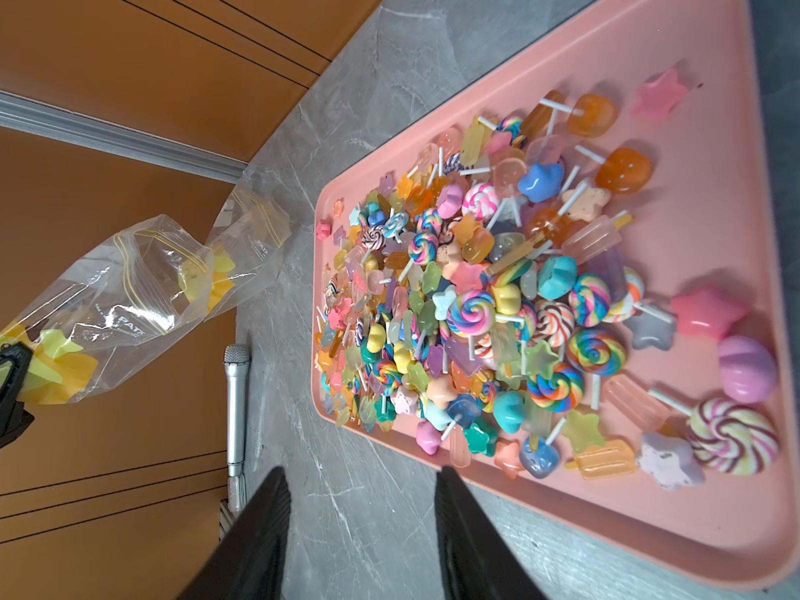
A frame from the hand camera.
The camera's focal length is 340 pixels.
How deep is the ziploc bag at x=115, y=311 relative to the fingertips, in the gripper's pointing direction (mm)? 222
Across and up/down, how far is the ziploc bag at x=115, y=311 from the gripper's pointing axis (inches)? left by 9.6, down by 2.9
